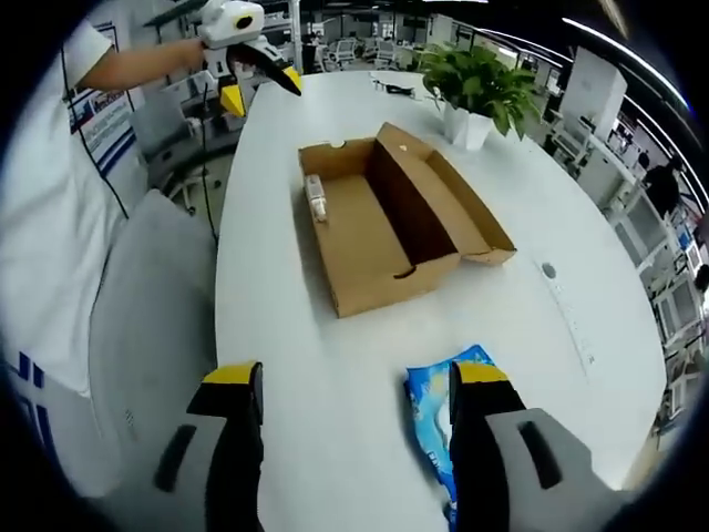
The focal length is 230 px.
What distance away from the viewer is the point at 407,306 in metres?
0.321

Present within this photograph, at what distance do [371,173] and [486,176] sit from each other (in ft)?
1.030

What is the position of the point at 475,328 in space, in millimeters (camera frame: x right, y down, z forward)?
(175, 97, 300)

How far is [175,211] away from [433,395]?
1.487 ft

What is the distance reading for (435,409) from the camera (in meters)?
0.209

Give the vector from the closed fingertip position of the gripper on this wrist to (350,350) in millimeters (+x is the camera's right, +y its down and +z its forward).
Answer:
(-18, 59, 158)

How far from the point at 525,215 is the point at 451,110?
1.146 feet

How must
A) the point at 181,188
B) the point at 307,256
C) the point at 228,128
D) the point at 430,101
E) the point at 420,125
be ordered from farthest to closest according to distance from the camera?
the point at 228,128, the point at 181,188, the point at 430,101, the point at 420,125, the point at 307,256

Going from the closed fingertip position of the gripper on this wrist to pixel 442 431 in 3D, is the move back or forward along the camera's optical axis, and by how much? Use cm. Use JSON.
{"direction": "forward", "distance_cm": 6.5}

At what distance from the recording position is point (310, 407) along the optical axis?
0.800 ft

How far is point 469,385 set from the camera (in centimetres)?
7.8

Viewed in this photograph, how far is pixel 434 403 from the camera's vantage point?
0.698 feet

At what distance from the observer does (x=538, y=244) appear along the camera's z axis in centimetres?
39.2

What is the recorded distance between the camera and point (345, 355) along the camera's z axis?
0.928ft

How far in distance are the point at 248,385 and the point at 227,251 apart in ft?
1.138

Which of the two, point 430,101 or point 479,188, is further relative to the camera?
point 430,101

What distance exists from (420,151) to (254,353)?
19.91 inches

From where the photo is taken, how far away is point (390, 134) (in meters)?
0.418

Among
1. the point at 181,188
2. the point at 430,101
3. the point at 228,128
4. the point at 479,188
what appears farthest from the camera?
the point at 228,128

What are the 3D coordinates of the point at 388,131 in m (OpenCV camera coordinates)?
(0.064, -0.261, 0.411)

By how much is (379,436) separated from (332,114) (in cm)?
86.6

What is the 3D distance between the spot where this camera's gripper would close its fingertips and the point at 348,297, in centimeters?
13.1

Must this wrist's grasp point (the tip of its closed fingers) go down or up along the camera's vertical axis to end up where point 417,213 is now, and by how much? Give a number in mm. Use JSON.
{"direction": "up", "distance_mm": 128}

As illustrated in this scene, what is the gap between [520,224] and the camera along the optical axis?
0.420m

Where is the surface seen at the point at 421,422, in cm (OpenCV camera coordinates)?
(7.1, 17.4, 20.2)

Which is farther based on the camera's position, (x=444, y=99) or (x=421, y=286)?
(x=444, y=99)

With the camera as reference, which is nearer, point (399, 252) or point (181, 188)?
point (399, 252)
